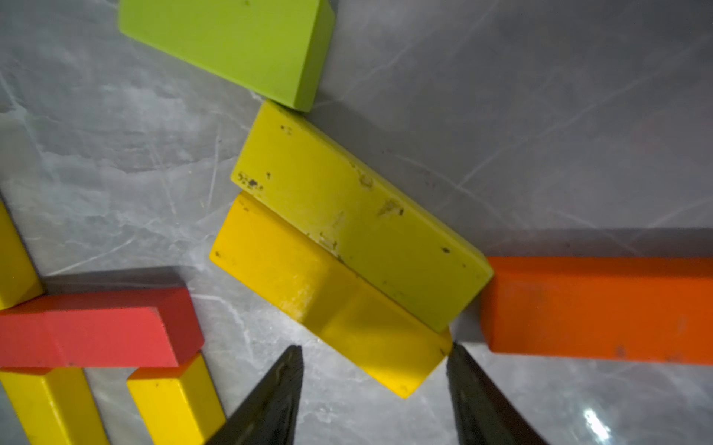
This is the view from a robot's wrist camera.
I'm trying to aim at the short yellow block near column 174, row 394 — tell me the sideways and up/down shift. 8.7 cm to the left, 3.0 cm down.
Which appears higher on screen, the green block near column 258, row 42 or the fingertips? The green block near column 258, row 42.
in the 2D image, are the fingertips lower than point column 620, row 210 Yes.
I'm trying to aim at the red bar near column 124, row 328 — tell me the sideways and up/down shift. 10.4 cm to the left, 0.0 cm up.
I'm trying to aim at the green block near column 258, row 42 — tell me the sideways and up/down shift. 3.2 cm to the left, 9.8 cm up.
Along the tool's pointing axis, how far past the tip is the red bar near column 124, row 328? Approximately 1.3 cm.
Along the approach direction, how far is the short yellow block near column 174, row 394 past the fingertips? Approximately 0.5 cm.
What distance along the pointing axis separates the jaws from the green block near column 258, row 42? Approximately 2.4 cm.
